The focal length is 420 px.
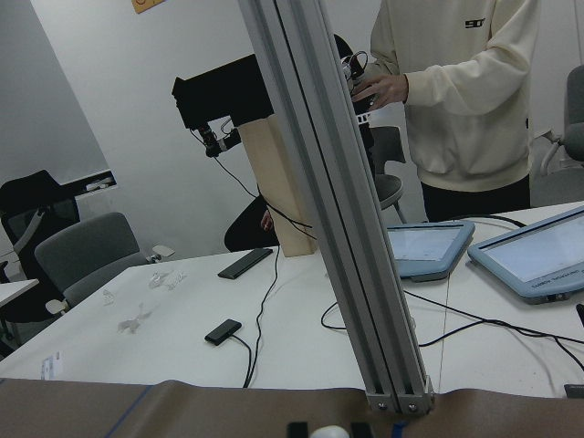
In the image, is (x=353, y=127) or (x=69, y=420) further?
(x=69, y=420)

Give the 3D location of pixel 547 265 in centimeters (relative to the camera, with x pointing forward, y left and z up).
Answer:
(74.9, -45.6, -8.7)

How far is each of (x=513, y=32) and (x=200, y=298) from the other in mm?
1030

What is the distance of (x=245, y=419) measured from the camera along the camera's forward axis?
1.709 ft

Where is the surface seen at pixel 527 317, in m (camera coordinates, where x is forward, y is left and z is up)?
(0.681, -0.382, -0.162)

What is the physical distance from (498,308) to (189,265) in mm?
999

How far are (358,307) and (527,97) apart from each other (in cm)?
101.7

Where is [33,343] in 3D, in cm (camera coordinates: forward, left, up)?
(123.3, 76.1, -37.1)

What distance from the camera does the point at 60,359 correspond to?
3.564 ft

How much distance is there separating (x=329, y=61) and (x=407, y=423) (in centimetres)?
36.6

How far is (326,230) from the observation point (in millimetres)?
399

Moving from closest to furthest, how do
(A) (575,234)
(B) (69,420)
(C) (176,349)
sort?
(B) (69,420) < (A) (575,234) < (C) (176,349)

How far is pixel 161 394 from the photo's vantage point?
0.616 meters

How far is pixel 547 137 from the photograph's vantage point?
6.626ft

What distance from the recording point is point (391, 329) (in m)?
0.419

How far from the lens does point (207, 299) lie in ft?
3.711

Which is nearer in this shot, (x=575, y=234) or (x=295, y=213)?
(x=575, y=234)

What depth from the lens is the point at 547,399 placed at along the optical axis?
1.357 feet

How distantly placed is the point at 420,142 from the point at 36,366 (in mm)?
1251

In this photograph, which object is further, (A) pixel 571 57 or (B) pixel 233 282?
(A) pixel 571 57

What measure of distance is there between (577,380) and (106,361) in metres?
0.935

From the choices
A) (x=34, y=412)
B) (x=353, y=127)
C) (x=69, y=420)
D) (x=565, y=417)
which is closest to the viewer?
(x=353, y=127)

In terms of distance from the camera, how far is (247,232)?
170.0cm
